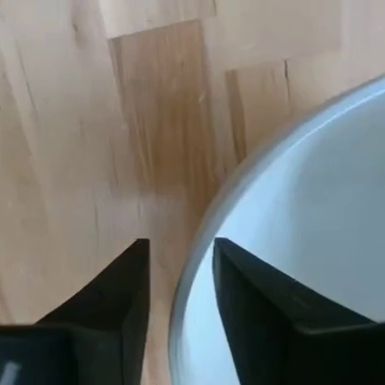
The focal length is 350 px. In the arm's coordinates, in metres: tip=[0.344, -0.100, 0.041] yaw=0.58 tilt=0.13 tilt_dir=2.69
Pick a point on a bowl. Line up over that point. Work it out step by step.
Bowl: at (360, 203)
Spot straight below the gripper: (184, 208)
Offset right in the image ≈ 0.068 m
Offset up in the image ≈ 0.008 m
Image right, in the arm's axes = (cos(yaw), sin(yaw)) = (cos(0.58), sin(0.58)) = (0.836, 0.548)
Image up, in the arm's axes = (-sin(yaw), cos(yaw)) = (-0.548, 0.836)
Move = offset right × image right + offset up × image up = 0.068 × (0.836, 0.548) + 0.008 × (-0.548, 0.836) = (0.052, 0.044) m
New position = tip + move = (0.344, -0.100) + (0.052, 0.044) = (0.396, -0.056) m
Length of the move = √(0.052² + 0.044²) = 0.068 m
Lined up to begin with (within 0.02 m)? 0.068 ≥ 0.02, so no
